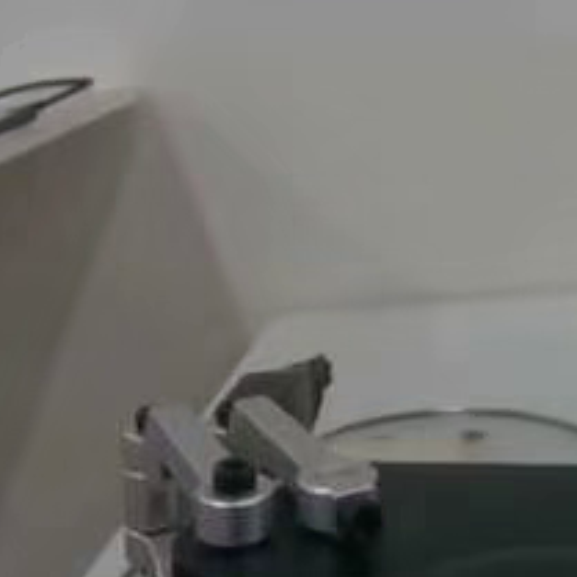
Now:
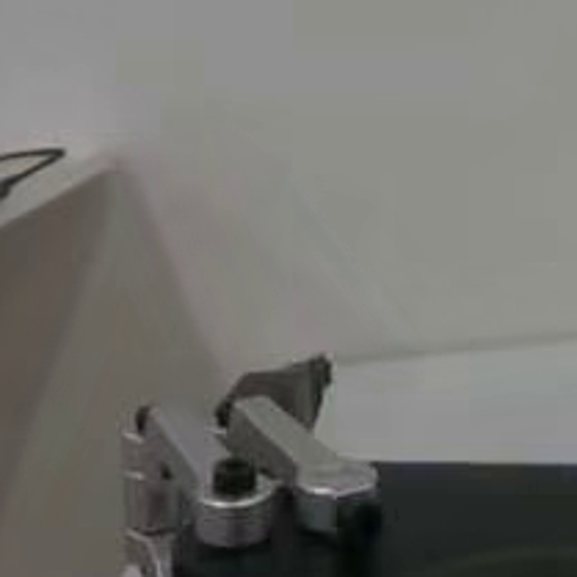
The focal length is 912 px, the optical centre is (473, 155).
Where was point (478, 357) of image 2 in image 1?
[501, 302]
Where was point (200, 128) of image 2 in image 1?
[228, 63]
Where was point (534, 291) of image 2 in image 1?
[559, 238]
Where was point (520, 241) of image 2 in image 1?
[547, 187]
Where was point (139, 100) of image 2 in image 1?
[168, 33]
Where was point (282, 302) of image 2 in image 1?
[306, 241]
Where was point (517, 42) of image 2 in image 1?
out of view
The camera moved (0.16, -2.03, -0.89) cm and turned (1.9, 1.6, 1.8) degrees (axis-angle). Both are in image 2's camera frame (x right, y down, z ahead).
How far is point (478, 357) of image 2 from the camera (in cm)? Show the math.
Match in image 1: (501, 302)
Lens distortion: small
Without the rotation = (501, 302) rotated by (-1.9, -1.6, -1.8) degrees = (481, 333)
Disparity in y = 333 - 357 = -24 px
Pixels from centre = 333 - 155 = 178 px
Depth = (focal length * move down - pixels from centre * move ahead) / disparity = (912 * (-2.03) - 178 * (-0.89)) / (-24) = (-1851.36 - (-158.42)) / (-24) = -1692.94 / (-24) = 70.5 cm
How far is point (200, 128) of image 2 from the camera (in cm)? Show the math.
Match in image 1: (228, 63)
Lens distortion: small
Without the rotation = (228, 63) rotated by (-1.9, -1.6, -1.8) degrees = (199, 101)
Disparity in y = 101 - 128 = -27 px
Pixels from centre = 101 - 155 = -54 px
Depth = (focal length * move down - pixels from centre * move ahead) / disparity = (912 * (-2.03) - (-54) * (-0.89)) / (-27) = (-1851.36 - 48.06) / (-27) = -1899.42 / (-27) = 70.3 cm
